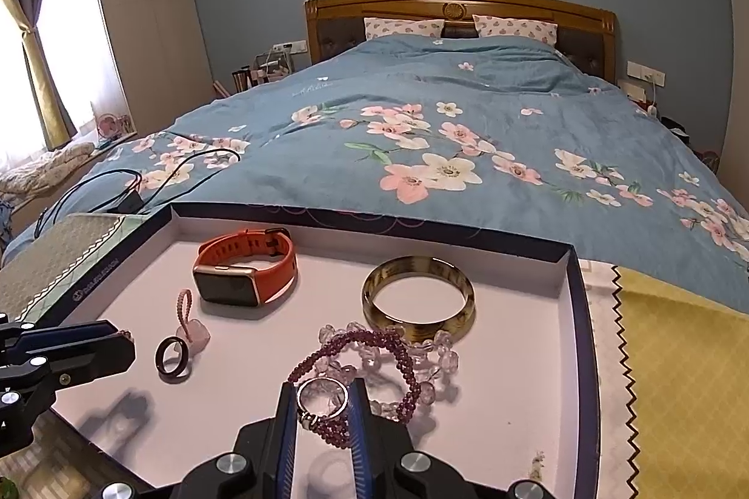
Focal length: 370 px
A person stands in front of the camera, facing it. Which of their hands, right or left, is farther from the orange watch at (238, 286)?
left

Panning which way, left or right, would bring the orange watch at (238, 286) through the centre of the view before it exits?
left

